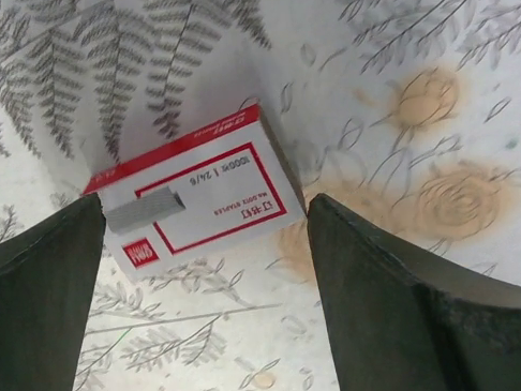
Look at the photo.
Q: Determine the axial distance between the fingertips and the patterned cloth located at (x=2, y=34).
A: about 47 millimetres
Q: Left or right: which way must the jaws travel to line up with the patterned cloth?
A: left
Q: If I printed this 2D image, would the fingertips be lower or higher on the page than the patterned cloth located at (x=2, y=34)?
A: lower
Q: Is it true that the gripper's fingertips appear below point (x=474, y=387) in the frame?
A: no
